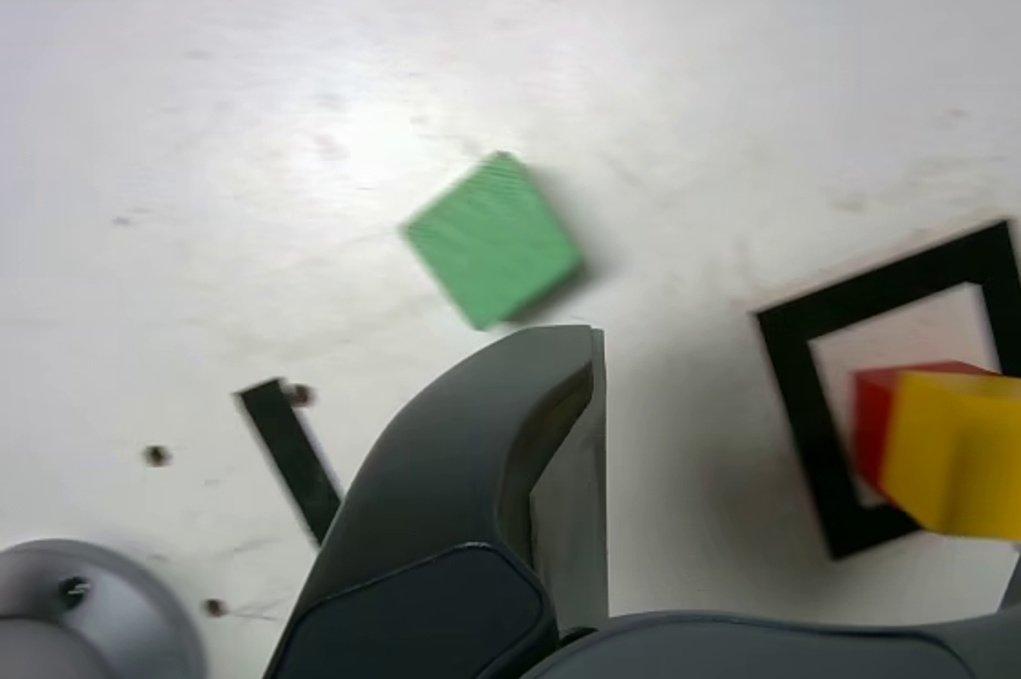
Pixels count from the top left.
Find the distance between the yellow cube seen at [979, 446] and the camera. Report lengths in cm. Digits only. 19.4
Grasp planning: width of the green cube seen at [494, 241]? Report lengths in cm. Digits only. 4.1
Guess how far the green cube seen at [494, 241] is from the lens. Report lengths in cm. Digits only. 21.9
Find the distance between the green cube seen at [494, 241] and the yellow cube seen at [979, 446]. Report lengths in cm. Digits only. 15.2
